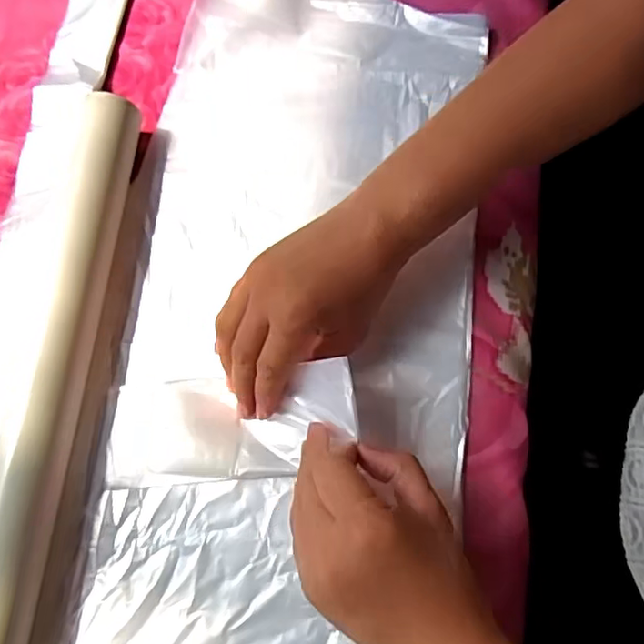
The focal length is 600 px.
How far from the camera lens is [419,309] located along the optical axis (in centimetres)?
37.8

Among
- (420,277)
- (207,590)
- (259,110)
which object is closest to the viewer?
(207,590)

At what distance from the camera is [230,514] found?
0.347 metres

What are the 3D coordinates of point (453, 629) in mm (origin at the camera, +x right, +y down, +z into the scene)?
(55, 129, 251)

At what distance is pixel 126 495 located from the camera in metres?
0.348

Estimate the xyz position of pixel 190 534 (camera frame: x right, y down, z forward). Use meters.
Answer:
(-0.075, 0.121, 0.343)

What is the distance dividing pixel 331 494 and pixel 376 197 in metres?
0.157

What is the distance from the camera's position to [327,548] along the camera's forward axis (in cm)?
26.1

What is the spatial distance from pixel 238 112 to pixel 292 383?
0.206m

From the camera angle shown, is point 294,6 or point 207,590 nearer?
point 207,590

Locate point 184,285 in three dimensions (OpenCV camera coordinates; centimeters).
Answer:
(-8.8, -2.4, 38.5)

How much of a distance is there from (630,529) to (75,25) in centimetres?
52.1

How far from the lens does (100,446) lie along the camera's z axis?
0.354m

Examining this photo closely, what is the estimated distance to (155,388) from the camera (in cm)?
36.4

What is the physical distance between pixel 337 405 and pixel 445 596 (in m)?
0.106

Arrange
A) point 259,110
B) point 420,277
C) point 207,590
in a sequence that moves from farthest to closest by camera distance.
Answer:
point 259,110, point 420,277, point 207,590

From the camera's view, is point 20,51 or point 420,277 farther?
point 20,51

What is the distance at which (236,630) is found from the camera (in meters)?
0.329

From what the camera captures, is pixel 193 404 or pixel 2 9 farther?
pixel 2 9

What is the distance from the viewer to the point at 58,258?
0.358 m

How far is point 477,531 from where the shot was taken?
341 millimetres

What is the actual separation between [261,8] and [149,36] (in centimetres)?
8.5

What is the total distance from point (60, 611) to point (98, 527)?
0.047 metres
